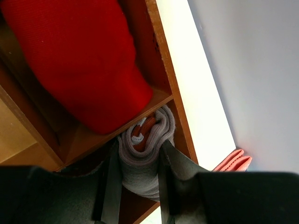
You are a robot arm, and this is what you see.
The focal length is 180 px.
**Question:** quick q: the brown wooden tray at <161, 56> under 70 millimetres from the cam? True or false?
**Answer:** false

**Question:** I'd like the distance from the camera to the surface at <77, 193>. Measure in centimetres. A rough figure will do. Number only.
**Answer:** 5

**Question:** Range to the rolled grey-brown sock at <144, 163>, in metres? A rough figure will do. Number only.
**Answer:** 0.12

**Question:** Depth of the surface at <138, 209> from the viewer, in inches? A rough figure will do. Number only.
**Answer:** 6

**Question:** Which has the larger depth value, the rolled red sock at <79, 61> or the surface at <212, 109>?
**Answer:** surface at <212, 109>

